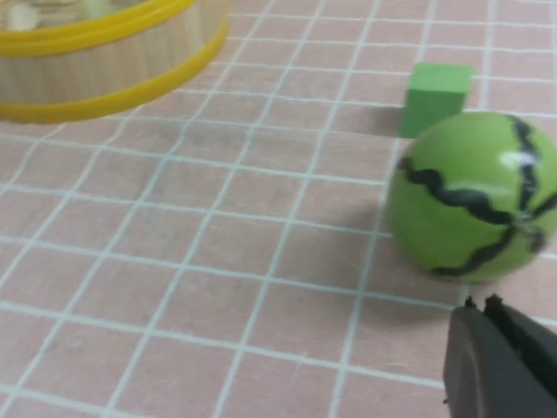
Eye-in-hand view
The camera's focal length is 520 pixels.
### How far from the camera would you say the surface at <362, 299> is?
0.259 m

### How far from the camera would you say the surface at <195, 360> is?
0.245 m

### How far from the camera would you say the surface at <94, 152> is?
0.362 m

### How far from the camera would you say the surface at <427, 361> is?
0.234 m

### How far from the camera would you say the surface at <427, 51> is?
0.406 m

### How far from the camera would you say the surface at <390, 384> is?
0.228 m

